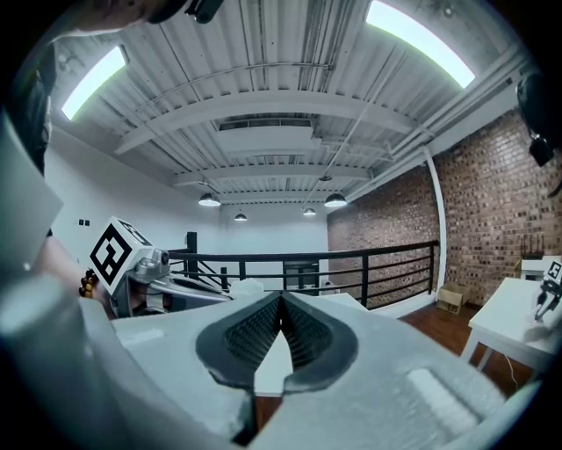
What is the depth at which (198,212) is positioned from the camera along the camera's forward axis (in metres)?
4.713

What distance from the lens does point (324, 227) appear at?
5942mm

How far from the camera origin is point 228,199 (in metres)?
5.132

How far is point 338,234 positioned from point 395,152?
14.015 feet

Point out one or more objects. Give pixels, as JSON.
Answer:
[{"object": "tissue", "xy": [247, 285]}]

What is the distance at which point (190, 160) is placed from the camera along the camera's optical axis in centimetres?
272.3

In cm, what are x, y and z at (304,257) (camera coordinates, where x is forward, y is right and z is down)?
(137.4, 24.4, 31.9)

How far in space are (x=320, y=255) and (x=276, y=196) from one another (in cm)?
407.8

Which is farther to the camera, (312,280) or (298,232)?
(312,280)

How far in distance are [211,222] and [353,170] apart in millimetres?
5675

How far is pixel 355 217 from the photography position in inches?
173.50

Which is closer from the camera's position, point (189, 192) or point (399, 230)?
point (399, 230)

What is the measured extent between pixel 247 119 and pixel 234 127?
1.065 feet

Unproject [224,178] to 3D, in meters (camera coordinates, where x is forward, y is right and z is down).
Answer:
(3.219, -1.477, -1.249)

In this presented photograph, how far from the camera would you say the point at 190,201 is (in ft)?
13.776

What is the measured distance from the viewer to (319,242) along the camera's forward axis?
230.78 inches

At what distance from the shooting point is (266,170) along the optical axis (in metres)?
3.188
